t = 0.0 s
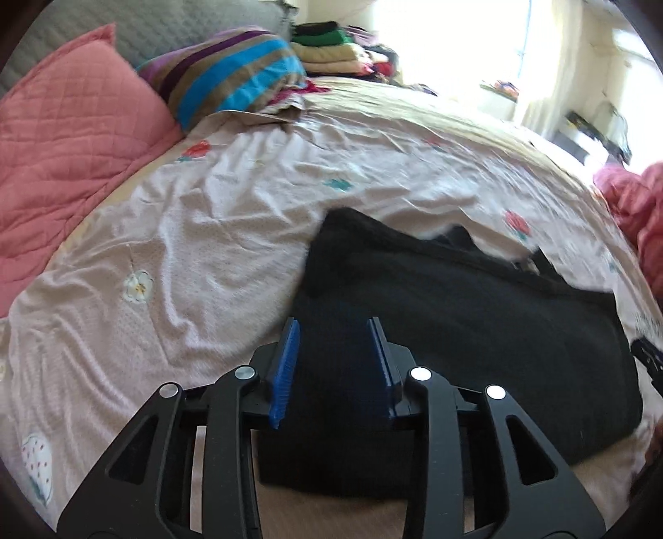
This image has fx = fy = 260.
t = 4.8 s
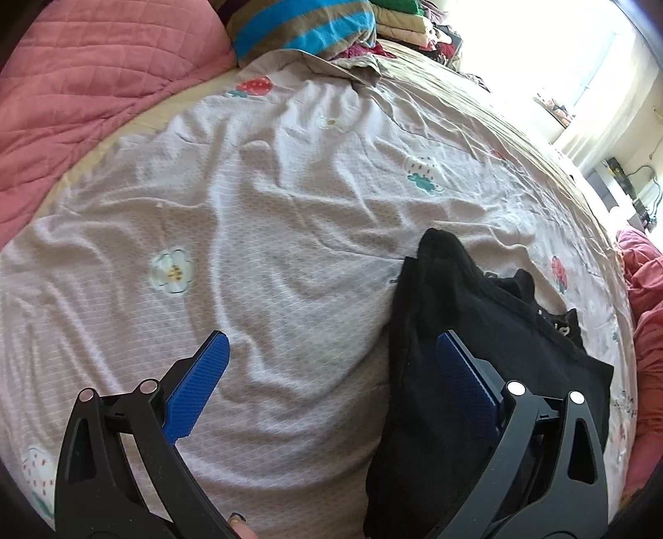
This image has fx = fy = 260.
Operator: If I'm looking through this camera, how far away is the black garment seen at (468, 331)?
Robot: approx. 6.3 in
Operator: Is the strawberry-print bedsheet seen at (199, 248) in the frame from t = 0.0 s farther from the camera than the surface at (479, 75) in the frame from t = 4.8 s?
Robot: nope
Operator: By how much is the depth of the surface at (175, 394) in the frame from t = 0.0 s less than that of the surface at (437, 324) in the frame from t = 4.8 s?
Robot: 3.9 in
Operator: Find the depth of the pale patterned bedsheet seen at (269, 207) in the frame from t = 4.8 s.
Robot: approx. 7.6 in
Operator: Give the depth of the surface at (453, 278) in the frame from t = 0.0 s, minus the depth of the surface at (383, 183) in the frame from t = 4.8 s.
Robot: -1.4 in
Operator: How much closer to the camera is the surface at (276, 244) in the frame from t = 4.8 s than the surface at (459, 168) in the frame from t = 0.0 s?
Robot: 9.1 in
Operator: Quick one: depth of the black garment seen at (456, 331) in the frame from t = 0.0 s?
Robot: approx. 6.4 in
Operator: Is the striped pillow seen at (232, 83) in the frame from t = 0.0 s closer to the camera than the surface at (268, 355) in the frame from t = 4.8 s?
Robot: nope
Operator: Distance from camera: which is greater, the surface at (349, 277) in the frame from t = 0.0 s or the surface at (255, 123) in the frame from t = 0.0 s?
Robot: the surface at (255, 123) in the frame from t = 0.0 s
